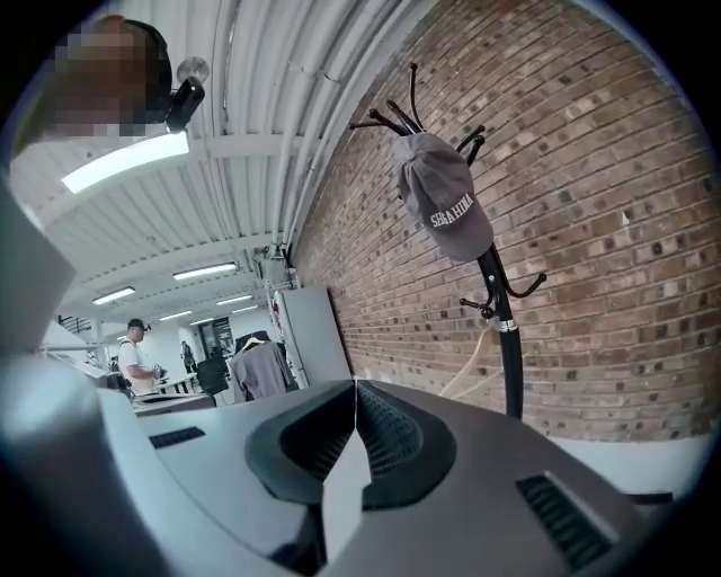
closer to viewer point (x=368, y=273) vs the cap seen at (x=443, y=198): The cap seen at (x=443, y=198)
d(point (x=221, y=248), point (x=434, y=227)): 356.0 centimeters
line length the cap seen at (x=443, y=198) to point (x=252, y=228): 334.0 centimeters
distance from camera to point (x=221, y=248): 258.5 centimeters
